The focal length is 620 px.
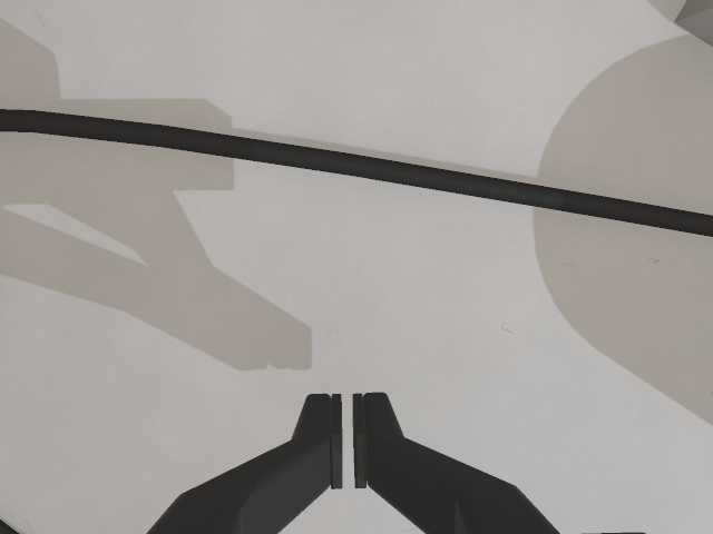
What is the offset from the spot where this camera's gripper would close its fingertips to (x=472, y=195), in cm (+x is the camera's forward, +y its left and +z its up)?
(0.4, -3.0, 5.3)

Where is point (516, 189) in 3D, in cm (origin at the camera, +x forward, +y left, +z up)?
(14.9, -3.8, 1.8)

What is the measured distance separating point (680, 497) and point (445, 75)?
130 millimetres

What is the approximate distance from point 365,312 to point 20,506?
0.108 m

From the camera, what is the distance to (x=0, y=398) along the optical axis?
16.2 cm

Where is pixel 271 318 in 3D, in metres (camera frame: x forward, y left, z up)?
(0.159, 0.022, -0.013)

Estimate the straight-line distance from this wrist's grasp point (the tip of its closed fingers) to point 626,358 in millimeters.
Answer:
75

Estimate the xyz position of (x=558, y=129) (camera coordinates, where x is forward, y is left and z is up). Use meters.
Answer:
(0.151, -0.049, 0.033)

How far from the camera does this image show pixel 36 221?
6.05 inches

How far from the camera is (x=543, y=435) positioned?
166mm

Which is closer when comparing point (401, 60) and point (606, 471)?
point (401, 60)

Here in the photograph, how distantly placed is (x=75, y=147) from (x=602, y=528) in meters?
0.170

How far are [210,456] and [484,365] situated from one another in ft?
0.251

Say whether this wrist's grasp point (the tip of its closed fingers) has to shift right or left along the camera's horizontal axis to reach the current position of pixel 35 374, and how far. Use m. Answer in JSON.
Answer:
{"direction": "left", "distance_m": 0.081}

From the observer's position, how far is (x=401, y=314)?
159 mm

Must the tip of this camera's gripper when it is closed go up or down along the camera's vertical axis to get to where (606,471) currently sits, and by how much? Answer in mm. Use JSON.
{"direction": "down", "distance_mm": 20}

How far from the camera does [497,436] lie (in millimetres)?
166

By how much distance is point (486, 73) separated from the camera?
14.8 centimetres

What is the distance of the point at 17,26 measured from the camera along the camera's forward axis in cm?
14.5

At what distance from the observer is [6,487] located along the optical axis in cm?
16.7

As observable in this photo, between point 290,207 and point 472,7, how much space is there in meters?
0.064

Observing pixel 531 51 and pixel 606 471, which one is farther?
pixel 606 471

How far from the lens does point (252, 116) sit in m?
0.149

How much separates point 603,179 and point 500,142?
0.027 m
